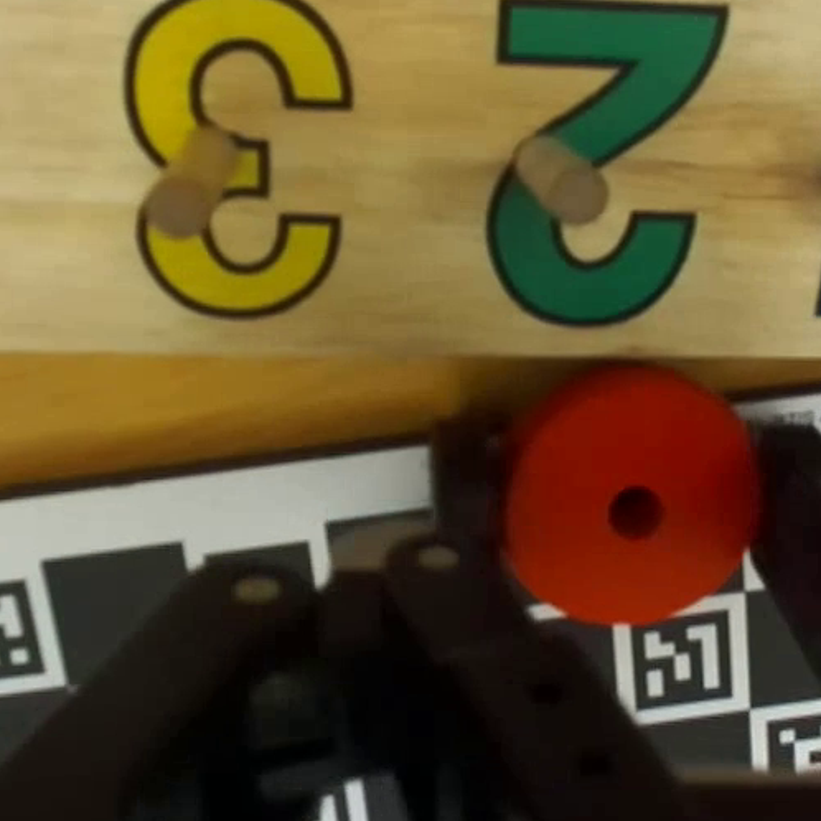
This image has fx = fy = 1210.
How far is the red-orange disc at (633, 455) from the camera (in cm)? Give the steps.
Real span ≈ 3.6 cm
Opposite edges: (633, 366), (633, 622)
Span in pixels = 622 − 366 = 256 px
Distance = focal length × real span / span in pixels = 1210 × 3.6 / 256 = 17.0 cm
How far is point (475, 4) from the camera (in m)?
0.144
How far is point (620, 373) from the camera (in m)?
0.161
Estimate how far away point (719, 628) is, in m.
0.180
